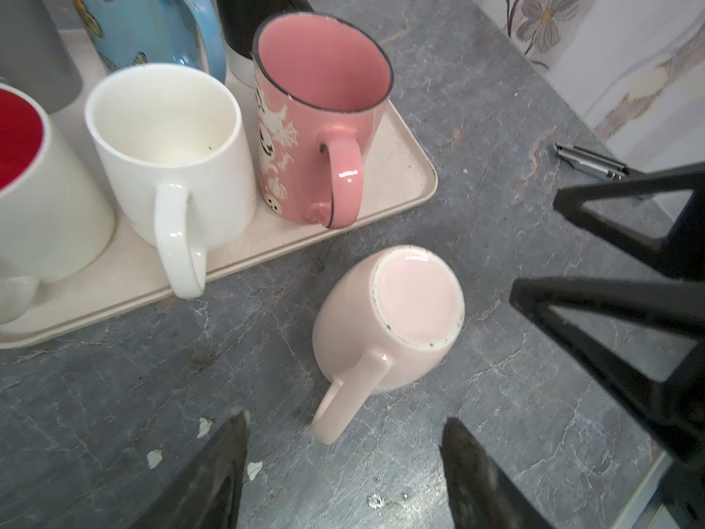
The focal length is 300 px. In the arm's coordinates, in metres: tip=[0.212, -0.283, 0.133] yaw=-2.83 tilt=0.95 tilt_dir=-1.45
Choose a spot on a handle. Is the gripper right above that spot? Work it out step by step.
Handle: at (348, 393)
Going straight down, the gripper lands at: (297, 425)
Offset right in the image ≈ 0.019 m
Offset up in the image ≈ 0.015 m
Image right, in the arm's axes = (cos(yaw), sin(yaw)) = (cos(-2.83), sin(-2.83)) = (-0.952, -0.307)
Image up, in the arm's axes = (-sin(yaw), cos(yaw)) = (0.307, -0.952)
Move = offset right × image right + offset up × image up = 0.019 × (-0.952, -0.307) + 0.015 × (0.307, -0.952) = (-0.013, -0.020) m
New position = tip + move = (0.212, -0.283) + (-0.013, -0.020) = (0.199, -0.303) m
Distance to move = √((-0.013)² + (-0.020)²) = 0.024 m
Lined up (within 0.02 m)? 0.024 ≥ 0.02, so no
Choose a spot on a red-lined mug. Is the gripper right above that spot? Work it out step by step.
Red-lined mug: at (324, 74)
Going straight down, the gripper lands at: (297, 425)
Offset right in the image ≈ -0.004 m
Offset up in the image ≈ 0.213 m
Image right, in the arm's axes = (cos(yaw), sin(yaw)) = (cos(-2.83), sin(-2.83)) = (-0.952, -0.307)
Image up, in the arm's axes = (-sin(yaw), cos(yaw)) = (0.307, -0.952)
Move = offset right × image right + offset up × image up = -0.004 × (-0.952, -0.307) + 0.213 × (0.307, -0.952) = (0.069, -0.202) m
New position = tip + move = (0.212, -0.283) + (0.069, -0.202) = (0.281, -0.485) m
Distance to move = √(0.069² + (-0.202)²) = 0.213 m
Lined up (within 0.02 m)? 0.213 ≥ 0.02, so no
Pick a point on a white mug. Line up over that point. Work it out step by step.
White mug: at (163, 116)
Going straight down, the gripper lands at: (297, 425)
Offset right in the image ≈ -0.108 m
Offset up in the image ≈ 0.176 m
Image right, in the arm's axes = (cos(yaw), sin(yaw)) = (cos(-2.83), sin(-2.83)) = (-0.952, -0.307)
Image up, in the arm's axes = (-sin(yaw), cos(yaw)) = (0.307, -0.952)
Move = offset right × image right + offset up × image up = -0.108 × (-0.952, -0.307) + 0.176 × (0.307, -0.952) = (0.157, -0.134) m
New position = tip + move = (0.212, -0.283) + (0.157, -0.134) = (0.369, -0.417) m
Distance to move = √(0.157² + (-0.134)²) = 0.206 m
Lined up before the move (within 0.02 m)? 0.206 ≥ 0.02, so no
